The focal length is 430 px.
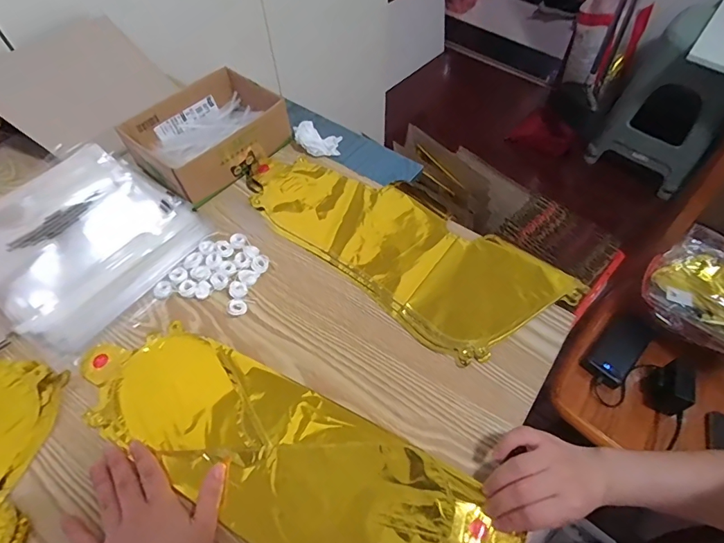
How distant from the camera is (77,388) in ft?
1.488

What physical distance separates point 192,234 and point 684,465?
1.891 feet

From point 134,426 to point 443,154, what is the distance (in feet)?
2.037

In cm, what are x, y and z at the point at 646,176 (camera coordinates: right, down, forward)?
(120.2, -40.2, 173.8)

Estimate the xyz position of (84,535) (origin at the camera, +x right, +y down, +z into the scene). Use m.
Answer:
(-0.233, 0.223, 0.378)

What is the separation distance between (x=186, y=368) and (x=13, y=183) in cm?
41.8

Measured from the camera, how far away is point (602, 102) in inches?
64.10

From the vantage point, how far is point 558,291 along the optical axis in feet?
1.648

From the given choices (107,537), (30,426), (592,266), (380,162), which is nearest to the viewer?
(107,537)

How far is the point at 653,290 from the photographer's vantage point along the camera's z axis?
79.9cm

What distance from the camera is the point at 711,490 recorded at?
0.356 m

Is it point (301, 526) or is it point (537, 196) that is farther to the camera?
point (537, 196)

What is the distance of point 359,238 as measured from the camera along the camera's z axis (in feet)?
1.793

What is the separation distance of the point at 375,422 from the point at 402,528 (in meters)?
0.093

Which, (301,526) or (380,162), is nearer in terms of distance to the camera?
(301,526)

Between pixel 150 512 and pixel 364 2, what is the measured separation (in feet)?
4.707

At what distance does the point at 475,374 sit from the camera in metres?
0.450

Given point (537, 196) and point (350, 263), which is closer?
point (350, 263)

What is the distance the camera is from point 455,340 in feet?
1.526

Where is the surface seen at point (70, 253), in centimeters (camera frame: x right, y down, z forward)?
(-34.4, -2.1, 53.2)

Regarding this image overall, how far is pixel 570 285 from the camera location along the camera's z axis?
0.506 metres

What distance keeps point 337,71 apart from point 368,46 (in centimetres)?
15.1

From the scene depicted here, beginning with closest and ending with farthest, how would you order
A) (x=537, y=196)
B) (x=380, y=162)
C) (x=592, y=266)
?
(x=380, y=162), (x=592, y=266), (x=537, y=196)
